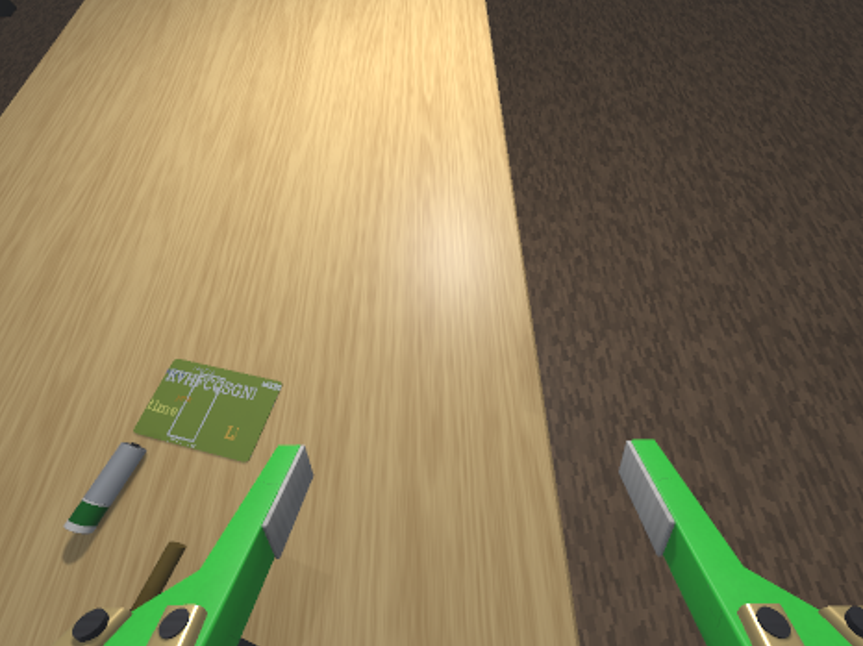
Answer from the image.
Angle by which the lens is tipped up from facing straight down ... 28 degrees
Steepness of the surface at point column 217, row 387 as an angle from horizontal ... 0 degrees
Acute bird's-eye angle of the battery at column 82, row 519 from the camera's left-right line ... 69 degrees
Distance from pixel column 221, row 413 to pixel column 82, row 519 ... 8.6 cm
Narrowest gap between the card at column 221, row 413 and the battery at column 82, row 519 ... 0.7 cm
